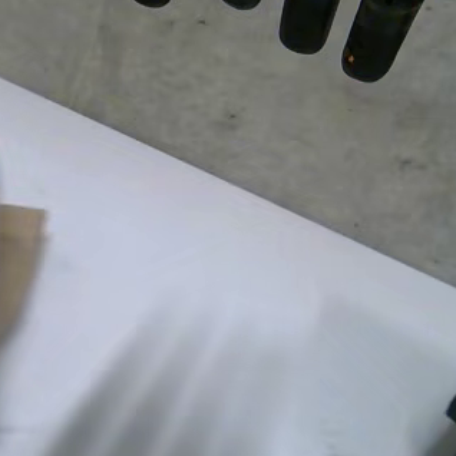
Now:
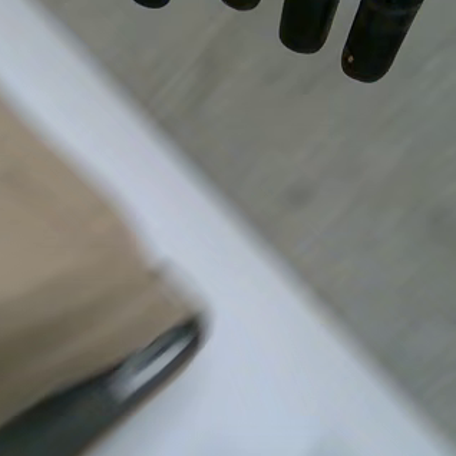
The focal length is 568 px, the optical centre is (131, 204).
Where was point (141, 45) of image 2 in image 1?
[58, 16]
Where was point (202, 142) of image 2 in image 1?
[146, 78]
